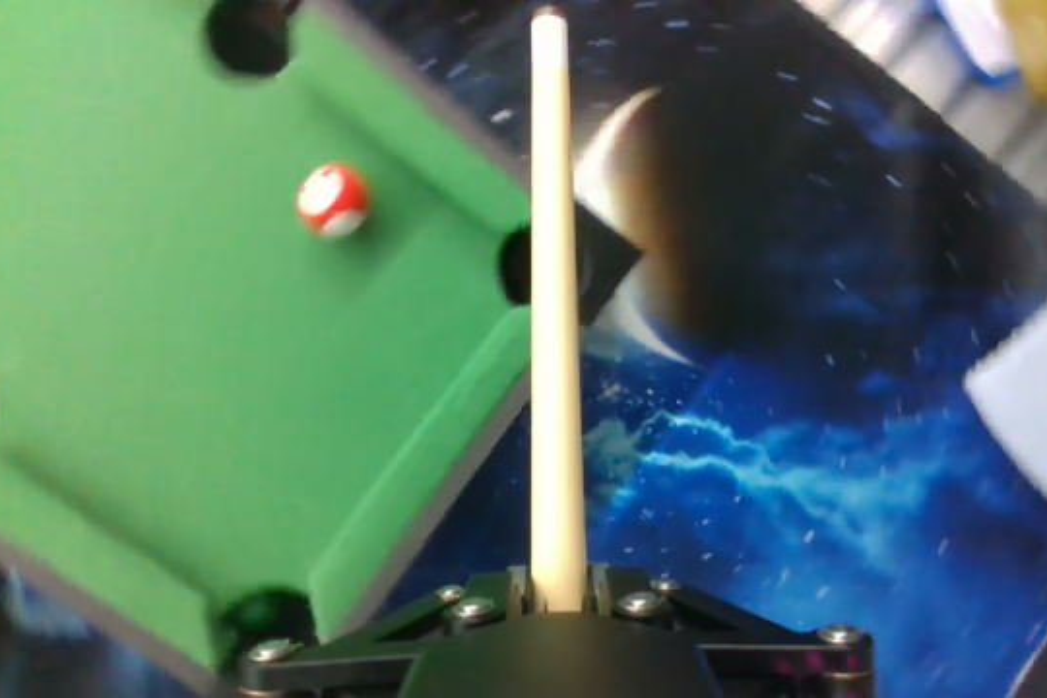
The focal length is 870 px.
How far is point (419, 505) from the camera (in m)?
0.33
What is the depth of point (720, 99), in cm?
42.6
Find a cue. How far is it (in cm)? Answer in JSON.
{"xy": [557, 474], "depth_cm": 16.9}
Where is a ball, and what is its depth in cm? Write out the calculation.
Position in the image: (332, 196)
Endpoints: (308, 227), (359, 176)
Size in pixels = √((359 - 308)² + (227 - 176)²) = 72 px
Actual size ≈ 2.6 cm
Distance from the camera = focal length × actual size / size in pixels = 870 × 2.6 / 72 = 31.4 cm
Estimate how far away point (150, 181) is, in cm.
33.0
